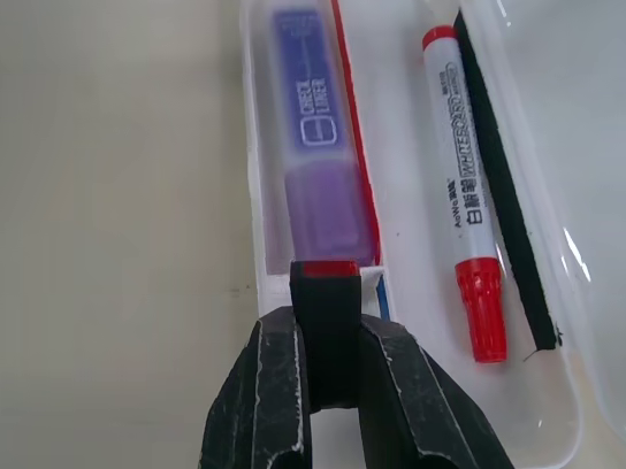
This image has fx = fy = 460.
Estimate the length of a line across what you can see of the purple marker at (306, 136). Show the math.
Physical size ≈ 2.5 cm
Opposite edges: (281, 141), (351, 130)
Apparent size = √((351 − 281)² + (141 − 130)²) = 71 px
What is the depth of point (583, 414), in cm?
13.3
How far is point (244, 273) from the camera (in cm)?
15.5
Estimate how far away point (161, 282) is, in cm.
15.2
